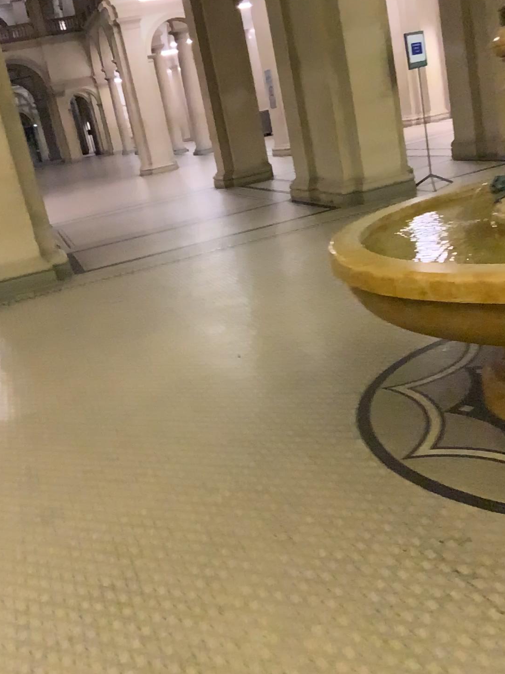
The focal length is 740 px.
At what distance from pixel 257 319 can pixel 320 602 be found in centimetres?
285

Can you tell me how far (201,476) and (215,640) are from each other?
985 millimetres

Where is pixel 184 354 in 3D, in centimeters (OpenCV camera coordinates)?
(-42, 11, 453)

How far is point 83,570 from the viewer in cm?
256

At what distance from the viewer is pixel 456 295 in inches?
89.0

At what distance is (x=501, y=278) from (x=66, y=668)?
1.66m

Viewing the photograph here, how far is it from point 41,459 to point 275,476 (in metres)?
1.23

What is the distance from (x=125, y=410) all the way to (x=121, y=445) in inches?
16.8

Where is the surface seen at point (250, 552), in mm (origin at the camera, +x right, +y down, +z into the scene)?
(-7, 708, 2467)

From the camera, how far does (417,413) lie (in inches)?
125

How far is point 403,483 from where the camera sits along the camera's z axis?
2.69 metres

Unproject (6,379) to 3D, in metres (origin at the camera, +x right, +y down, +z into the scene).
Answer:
(-1.58, 0.27, 4.78)

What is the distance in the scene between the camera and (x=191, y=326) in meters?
5.00

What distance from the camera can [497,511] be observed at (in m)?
2.41

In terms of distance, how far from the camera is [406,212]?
11.4ft

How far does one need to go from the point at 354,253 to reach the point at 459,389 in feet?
3.13

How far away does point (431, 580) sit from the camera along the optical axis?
7.08 ft

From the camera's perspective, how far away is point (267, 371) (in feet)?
13.2
